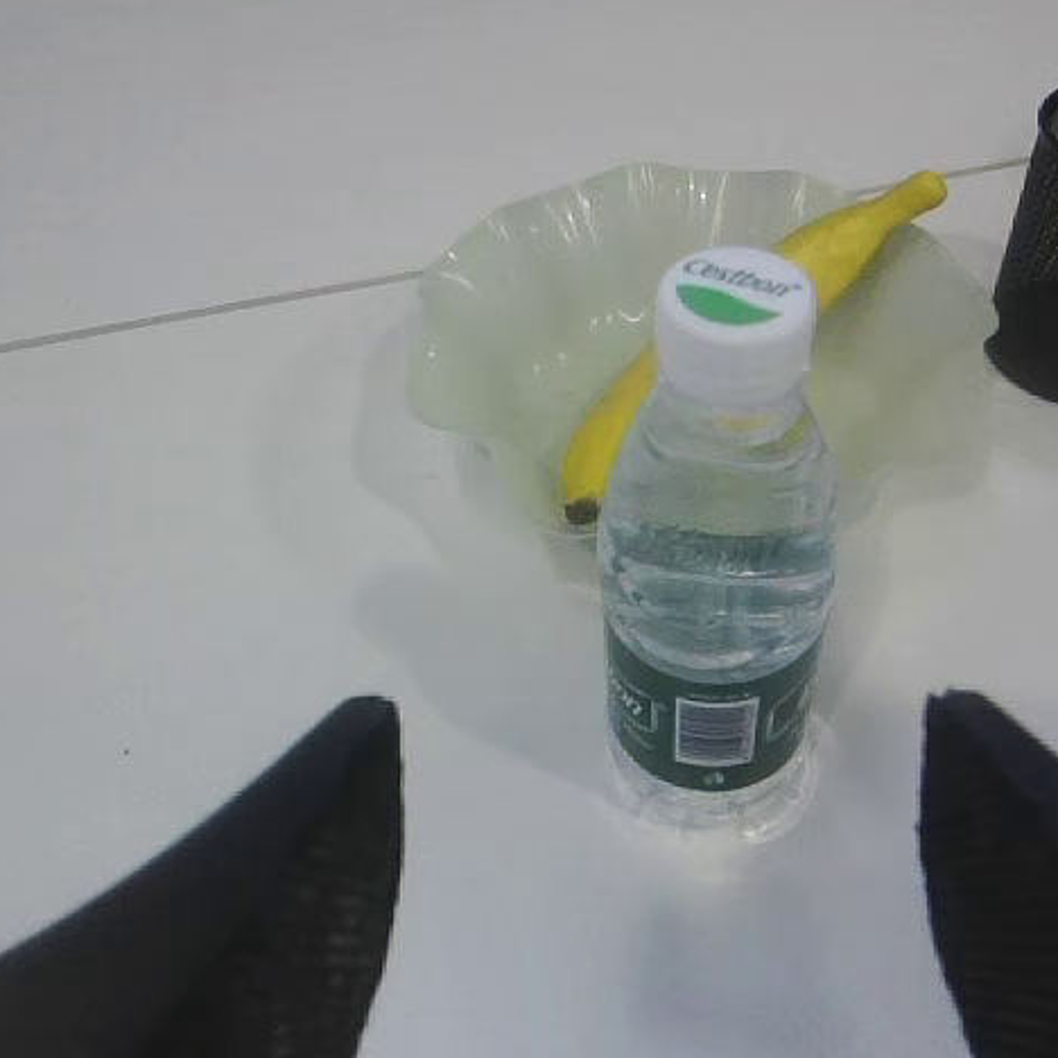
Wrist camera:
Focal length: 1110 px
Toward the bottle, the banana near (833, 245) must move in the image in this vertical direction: down.
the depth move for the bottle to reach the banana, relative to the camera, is farther
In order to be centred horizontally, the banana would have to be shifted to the left.
